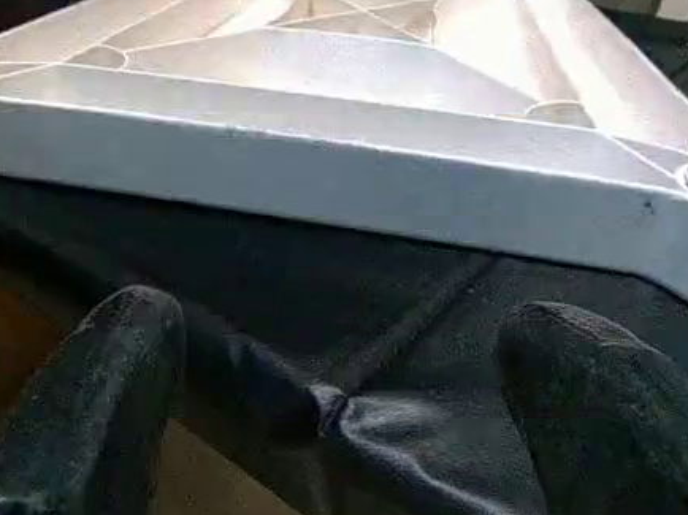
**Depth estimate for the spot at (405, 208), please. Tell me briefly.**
The camera sees the spot at (405, 208) at a depth of 0.251 meters.

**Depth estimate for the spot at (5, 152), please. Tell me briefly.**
The camera sees the spot at (5, 152) at a depth of 0.254 meters.

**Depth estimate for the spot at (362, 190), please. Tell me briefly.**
The camera sees the spot at (362, 190) at a depth of 0.252 meters.

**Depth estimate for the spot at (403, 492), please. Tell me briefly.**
The camera sees the spot at (403, 492) at a depth of 0.157 meters.

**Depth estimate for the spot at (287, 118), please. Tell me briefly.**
The camera sees the spot at (287, 118) at a depth of 0.274 meters.

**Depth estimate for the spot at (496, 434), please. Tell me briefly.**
The camera sees the spot at (496, 434) at a depth of 0.169 meters.

